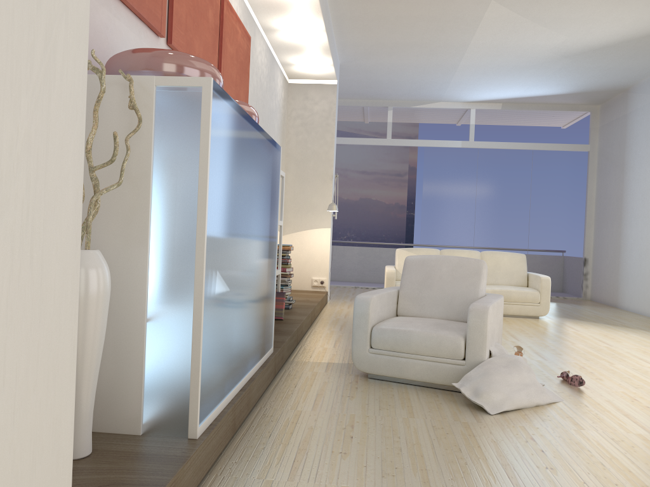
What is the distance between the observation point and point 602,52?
7.53 metres

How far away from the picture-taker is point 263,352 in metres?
3.49

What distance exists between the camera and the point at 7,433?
3.18ft

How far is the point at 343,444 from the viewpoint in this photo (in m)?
2.62

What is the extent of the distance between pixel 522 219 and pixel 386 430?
8.47 m

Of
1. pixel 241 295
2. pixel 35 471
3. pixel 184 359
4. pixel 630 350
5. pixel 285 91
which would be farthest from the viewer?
pixel 285 91

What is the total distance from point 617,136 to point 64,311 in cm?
1019

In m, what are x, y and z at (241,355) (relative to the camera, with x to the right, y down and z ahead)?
(-0.43, 0.57, 2.88)

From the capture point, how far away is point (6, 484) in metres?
0.97

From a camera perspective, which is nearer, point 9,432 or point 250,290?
point 9,432

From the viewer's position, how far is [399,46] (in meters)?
7.63

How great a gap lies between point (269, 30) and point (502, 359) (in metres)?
4.48

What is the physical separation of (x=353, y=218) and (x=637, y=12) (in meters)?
10.8

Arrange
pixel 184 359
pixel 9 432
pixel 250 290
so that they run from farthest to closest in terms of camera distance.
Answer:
pixel 250 290
pixel 184 359
pixel 9 432

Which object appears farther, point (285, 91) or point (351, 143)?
point (351, 143)

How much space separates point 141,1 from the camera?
300 centimetres

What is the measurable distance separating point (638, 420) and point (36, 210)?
3.34m

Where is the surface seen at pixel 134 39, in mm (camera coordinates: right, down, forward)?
(-1023, -1094, 3018)

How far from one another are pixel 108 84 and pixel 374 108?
9159 millimetres

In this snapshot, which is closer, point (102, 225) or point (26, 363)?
point (26, 363)

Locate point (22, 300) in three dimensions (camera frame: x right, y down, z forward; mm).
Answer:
(-533, 101, 992)

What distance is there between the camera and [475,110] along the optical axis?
10.7m

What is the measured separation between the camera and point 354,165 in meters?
16.4
